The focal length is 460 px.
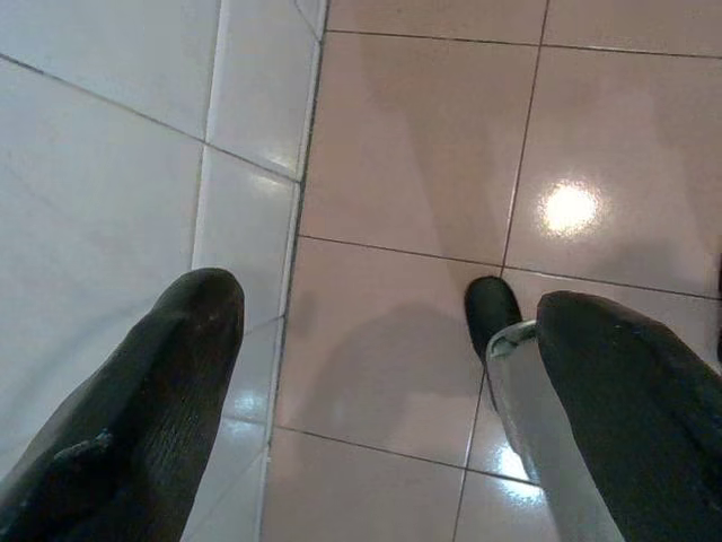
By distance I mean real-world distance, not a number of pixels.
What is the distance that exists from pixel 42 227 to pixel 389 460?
0.572 metres

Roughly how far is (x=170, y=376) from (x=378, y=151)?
1.982 feet

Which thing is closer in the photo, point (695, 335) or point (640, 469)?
point (640, 469)

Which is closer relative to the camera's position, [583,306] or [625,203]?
[583,306]

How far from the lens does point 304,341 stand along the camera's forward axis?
692 mm

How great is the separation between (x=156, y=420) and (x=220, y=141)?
376mm

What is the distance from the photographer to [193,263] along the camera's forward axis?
0.390 m

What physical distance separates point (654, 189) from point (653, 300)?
14.1 centimetres

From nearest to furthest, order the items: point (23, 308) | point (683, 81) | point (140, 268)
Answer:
point (23, 308), point (140, 268), point (683, 81)

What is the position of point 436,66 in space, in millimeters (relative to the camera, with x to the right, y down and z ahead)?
(94, -271, 615)

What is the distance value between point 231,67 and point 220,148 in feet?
0.236

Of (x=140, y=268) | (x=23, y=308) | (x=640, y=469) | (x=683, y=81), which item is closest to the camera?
(x=640, y=469)

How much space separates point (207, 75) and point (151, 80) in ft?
0.226

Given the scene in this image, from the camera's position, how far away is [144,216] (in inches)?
12.60

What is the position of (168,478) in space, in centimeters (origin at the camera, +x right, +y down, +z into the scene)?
(-2.9, 3.0, 6.7)

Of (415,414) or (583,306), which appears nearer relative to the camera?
(583,306)

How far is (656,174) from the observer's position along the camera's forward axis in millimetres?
573

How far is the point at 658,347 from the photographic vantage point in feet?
0.227

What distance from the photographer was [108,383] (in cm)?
6.3

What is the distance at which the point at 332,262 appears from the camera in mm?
675

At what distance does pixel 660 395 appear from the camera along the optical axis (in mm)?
66

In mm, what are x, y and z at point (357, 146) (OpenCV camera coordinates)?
(-12, -173, 649)

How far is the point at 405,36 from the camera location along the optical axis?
61.9 centimetres
